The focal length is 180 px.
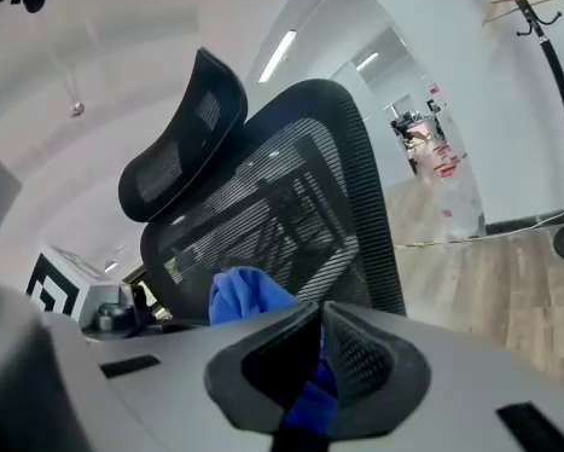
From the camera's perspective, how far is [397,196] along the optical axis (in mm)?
2306

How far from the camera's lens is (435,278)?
0.846 meters

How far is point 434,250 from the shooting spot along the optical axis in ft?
3.358

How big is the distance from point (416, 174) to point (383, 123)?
3.537 ft

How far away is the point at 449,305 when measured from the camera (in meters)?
0.651

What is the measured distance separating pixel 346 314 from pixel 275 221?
170mm

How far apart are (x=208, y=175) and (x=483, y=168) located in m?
1.289

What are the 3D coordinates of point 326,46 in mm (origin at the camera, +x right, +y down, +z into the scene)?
(597, -3055, 2243)

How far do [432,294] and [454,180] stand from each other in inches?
29.14

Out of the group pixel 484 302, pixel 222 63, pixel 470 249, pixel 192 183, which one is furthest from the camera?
pixel 470 249

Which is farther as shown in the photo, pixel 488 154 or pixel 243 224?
pixel 488 154

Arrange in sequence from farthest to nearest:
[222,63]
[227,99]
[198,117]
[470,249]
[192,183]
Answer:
[470,249] → [192,183] → [198,117] → [227,99] → [222,63]

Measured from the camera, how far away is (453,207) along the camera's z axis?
2.842ft

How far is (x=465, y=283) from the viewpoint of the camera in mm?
658

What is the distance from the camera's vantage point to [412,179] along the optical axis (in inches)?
98.20

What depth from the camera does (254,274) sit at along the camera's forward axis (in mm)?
159

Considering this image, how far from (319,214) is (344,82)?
3.499 m

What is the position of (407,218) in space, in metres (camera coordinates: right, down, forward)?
(1.325, -0.072, 1.644)

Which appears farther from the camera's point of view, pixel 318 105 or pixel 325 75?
pixel 325 75

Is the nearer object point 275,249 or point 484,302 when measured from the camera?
point 275,249

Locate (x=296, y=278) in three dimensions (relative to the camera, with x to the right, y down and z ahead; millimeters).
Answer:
(18, 69, 237)

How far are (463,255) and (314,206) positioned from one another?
1247 mm

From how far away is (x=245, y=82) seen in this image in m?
1.670
